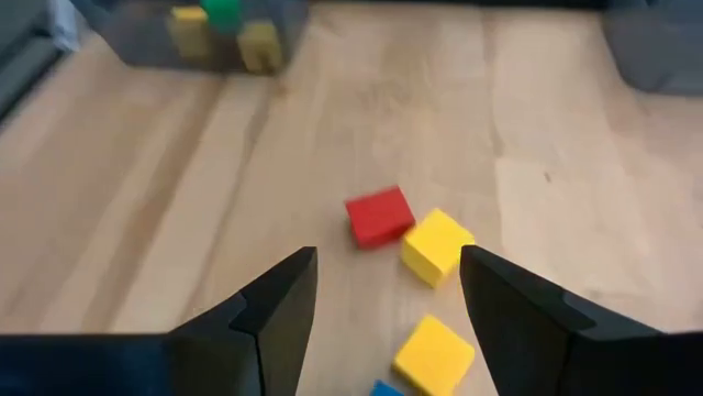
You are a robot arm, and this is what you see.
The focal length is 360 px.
Please tell me the depth of the red cube @ x=379, y=216 as seen from the camera. 22.3 cm
Please tell me the depth of the surface at x=307, y=359 as seen from the camera. 19.9 cm
Please tell me the depth of the surface at x=426, y=221 as seen from the camera. 21.0 cm
Please tell me the depth of the surface at x=338, y=187 as seen from the camera. 26.2 cm
Please tell me the depth of the surface at x=192, y=76 as seen from the camera. 33.9 cm
Please tell me the depth of the surface at x=185, y=189 as seen from the camera. 26.6 cm
Depth estimate for the surface at x=269, y=102, please. 31.4 cm
How far does the surface at x=447, y=18 lie from the point of view of this shot? 37.8 cm
